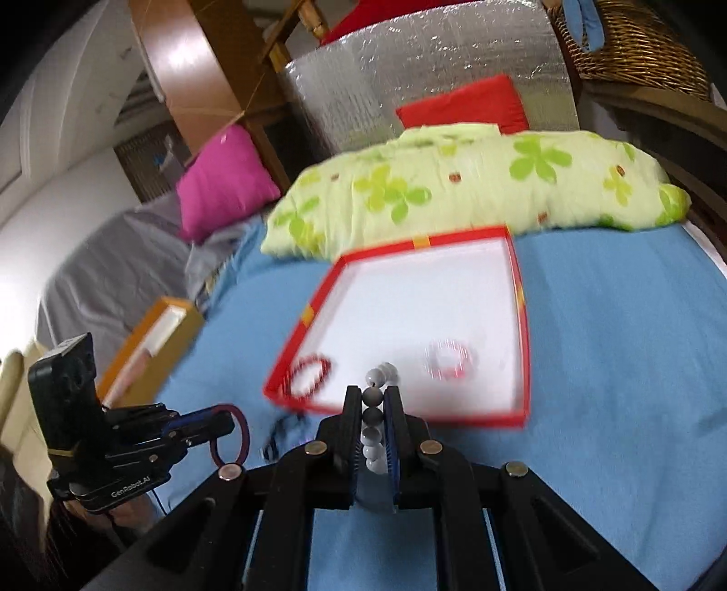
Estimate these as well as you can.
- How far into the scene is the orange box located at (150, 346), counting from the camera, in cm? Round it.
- 54 centimetres
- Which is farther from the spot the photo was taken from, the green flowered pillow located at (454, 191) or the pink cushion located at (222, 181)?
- the pink cushion
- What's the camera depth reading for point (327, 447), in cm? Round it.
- 8 centimetres
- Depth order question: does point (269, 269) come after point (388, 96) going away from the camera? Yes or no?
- no
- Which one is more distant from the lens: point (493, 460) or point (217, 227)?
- point (217, 227)
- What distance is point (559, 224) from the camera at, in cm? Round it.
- 32 centimetres
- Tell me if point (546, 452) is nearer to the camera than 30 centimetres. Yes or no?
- yes
